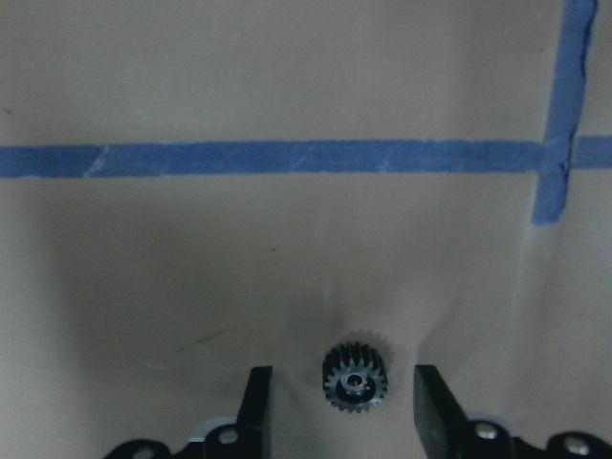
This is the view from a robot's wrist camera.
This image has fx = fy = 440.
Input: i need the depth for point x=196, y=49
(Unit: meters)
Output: 0.125 m.
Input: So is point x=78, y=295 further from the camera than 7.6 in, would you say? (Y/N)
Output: N.
